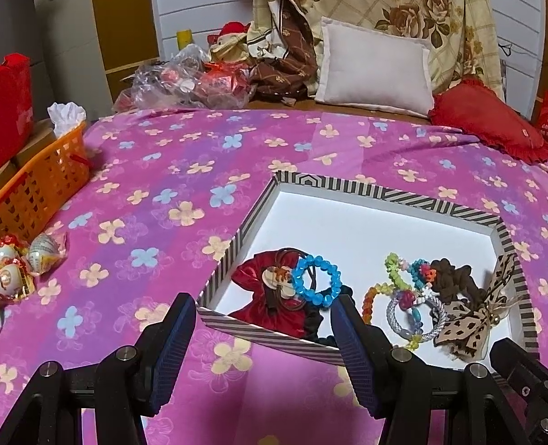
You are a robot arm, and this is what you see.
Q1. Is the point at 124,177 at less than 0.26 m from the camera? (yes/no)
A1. no

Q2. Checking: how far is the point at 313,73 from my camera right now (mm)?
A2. 830 mm

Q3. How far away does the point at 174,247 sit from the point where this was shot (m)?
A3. 0.33 m

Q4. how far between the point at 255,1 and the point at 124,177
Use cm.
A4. 82 cm

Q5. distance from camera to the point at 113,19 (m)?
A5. 0.89 m

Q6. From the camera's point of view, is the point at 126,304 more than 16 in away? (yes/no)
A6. no

